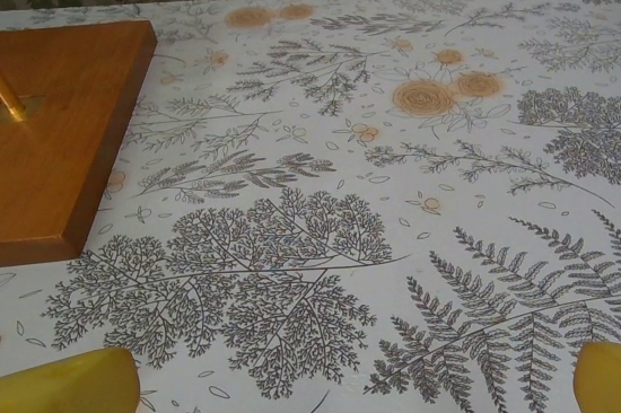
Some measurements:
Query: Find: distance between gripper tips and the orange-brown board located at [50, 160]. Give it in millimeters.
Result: ~219 mm.
